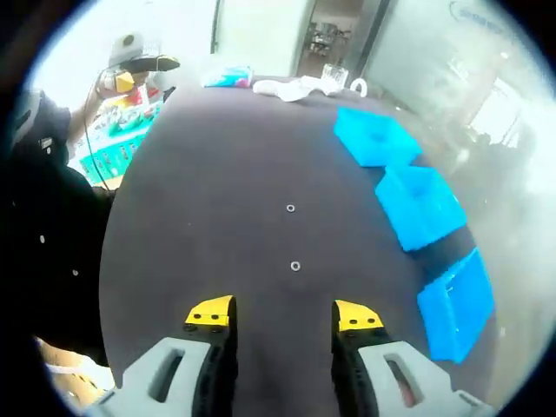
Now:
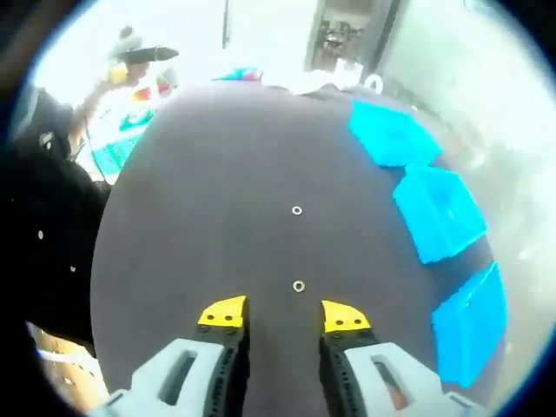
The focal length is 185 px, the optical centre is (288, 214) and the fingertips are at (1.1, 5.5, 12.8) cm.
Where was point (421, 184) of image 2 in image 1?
[401, 181]
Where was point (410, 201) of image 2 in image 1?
[391, 197]
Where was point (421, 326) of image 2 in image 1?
[408, 308]
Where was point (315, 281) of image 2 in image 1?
[308, 273]
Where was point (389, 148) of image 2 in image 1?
[371, 150]
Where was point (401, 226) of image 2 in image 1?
[385, 220]
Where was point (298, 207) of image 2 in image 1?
[291, 205]
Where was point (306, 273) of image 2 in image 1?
[299, 266]
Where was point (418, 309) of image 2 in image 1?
[404, 294]
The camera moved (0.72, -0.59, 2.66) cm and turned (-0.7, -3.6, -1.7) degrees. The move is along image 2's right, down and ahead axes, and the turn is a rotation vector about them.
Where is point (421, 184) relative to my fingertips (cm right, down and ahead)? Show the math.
Match in image 1: (401, 181)
Lens distortion: too large to triangulate
Depth ≈ 17.4 cm
Right of the camera ≈ 15.8 cm
Down from the camera ≈ -3.5 cm
Offset = (right, down, depth) - fingertips = (15.8, -3.5, 17.4) - (1.1, 5.5, 12.8) = (14.7, -9.0, 4.6) cm
Between the fingers? no
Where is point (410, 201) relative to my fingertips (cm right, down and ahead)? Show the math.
Match in image 1: (391, 197)
Lens distortion: too large to triangulate
Depth ≈ 19.2 cm
Right of the camera ≈ 15.2 cm
Down from the camera ≈ -1.5 cm
Offset = (right, down, depth) - fingertips = (15.2, -1.5, 19.2) - (1.1, 5.5, 12.8) = (14.1, -7.0, 6.4) cm
Between the fingers? no
